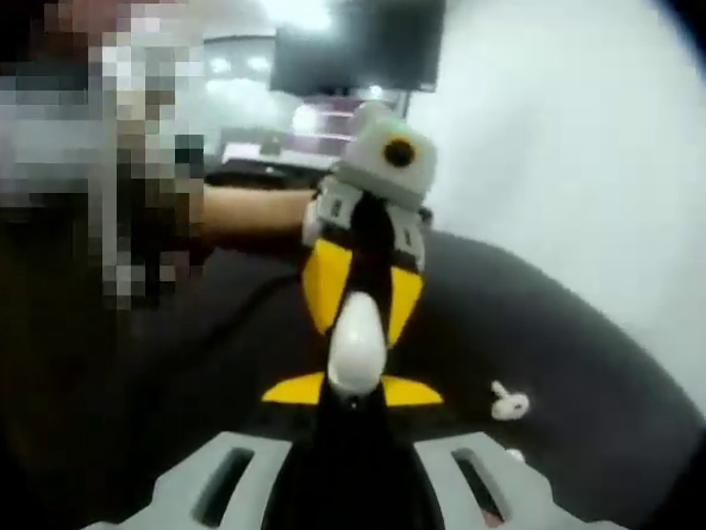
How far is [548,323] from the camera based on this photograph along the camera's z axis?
243mm

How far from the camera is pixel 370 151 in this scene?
0.175m

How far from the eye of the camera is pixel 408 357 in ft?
0.506

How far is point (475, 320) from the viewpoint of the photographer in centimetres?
22.0

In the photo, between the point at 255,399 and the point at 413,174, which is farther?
the point at 413,174

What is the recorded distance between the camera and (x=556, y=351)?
18.1cm

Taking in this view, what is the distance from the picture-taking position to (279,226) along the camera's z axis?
11.30 inches

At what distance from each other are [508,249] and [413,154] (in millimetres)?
693

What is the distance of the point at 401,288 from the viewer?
0.138 metres

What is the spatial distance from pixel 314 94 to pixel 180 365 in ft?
3.162

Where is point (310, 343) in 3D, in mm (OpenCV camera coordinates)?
(-27, 50, 153)

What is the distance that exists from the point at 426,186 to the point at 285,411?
182 millimetres

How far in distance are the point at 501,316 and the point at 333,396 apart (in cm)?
21.9

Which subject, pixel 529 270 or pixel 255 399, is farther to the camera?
pixel 529 270

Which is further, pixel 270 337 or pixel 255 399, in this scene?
pixel 270 337

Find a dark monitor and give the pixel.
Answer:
(374, 42)

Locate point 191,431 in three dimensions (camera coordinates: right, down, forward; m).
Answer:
(-0.069, 0.071, 0.073)

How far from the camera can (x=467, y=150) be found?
3.064ft
